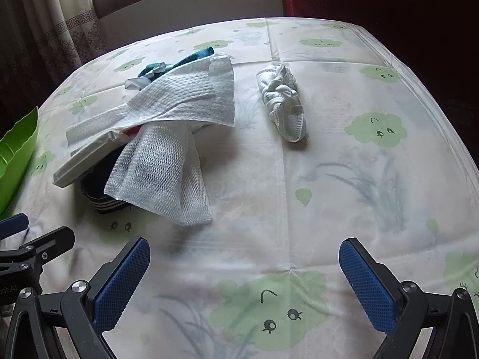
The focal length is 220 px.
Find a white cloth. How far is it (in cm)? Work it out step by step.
Position in the image: (276, 83)
Endpoints: (266, 107), (299, 98)
Apparent size = sqrt((299 - 266)^2 + (107 - 98)^2) = 34 px
Actual size ≈ 2.8 cm
Distance from the camera = focal length * actual size / apparent size = 220 * 2.8 / 34 = 18.1 cm
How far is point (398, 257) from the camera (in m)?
0.11
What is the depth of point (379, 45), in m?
0.29
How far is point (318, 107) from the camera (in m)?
0.20
